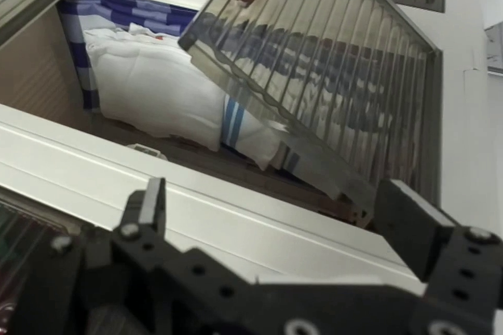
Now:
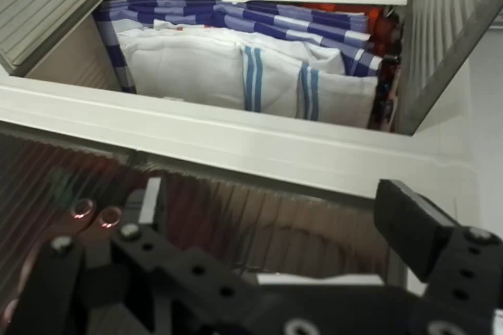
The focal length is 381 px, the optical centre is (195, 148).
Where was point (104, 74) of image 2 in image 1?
[63, 73]
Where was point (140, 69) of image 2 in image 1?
[106, 74]
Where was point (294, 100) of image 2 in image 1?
[278, 138]
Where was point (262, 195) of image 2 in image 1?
hidden
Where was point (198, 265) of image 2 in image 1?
on the gripper
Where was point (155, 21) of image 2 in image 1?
[132, 25]
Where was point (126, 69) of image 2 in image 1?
[90, 71]
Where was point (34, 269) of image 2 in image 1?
on the gripper
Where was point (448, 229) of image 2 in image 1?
on the gripper
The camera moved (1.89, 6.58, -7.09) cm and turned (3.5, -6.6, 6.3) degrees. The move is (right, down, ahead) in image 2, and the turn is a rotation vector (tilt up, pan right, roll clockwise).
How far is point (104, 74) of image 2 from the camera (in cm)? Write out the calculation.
Match in image 1: (63, 73)
Lens distortion: small
With the camera's turn undone = (63, 73) rotated by (-3.5, 6.6, -6.3) degrees = (106, 111)
Shift in y = 111 - 74 = 37 px
Pixels from centre = 111 - 148 = -37 px
Depth = (focal length * move down - pixels from centre * move ahead) / shift = (381 * 6.58 - (-37) * (-7.09)) / 37 = (2506.98 - 262.33) / 37 = 2244.65 / 37 = 60.7 cm
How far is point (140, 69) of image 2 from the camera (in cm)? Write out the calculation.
Match in image 1: (106, 74)
Lens distortion: small
With the camera's turn undone = (106, 74) rotated by (-3.5, 6.6, -6.3) degrees = (146, 107)
Shift in y = 107 - 69 = 38 px
Pixels from centre = 107 - 148 = -41 px
Depth = (focal length * move down - pixels from centre * move ahead) / shift = (381 * 6.58 - (-41) * (-7.09)) / 38 = (2506.98 - 290.69) / 38 = 2216.29 / 38 = 58.3 cm
